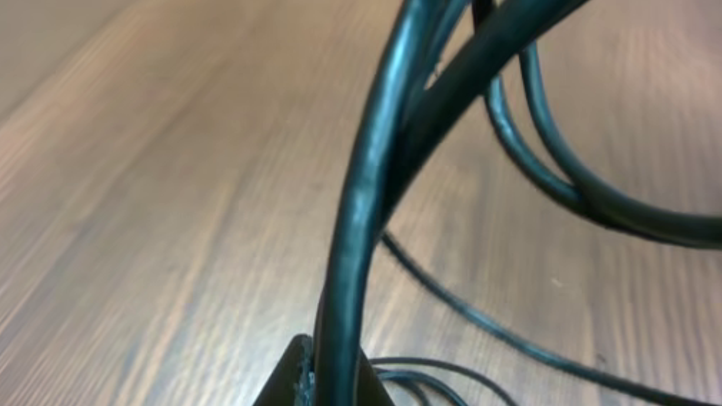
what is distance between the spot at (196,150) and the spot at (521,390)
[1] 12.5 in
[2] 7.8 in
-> 1
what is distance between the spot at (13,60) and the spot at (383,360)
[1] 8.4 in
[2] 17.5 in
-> 2
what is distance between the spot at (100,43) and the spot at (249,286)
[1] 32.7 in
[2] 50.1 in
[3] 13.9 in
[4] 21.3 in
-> 3
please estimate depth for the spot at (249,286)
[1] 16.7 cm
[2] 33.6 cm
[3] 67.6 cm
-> 2
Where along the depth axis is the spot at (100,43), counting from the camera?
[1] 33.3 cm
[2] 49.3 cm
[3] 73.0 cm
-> 2
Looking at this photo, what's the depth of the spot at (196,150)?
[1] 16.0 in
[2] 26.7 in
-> 1
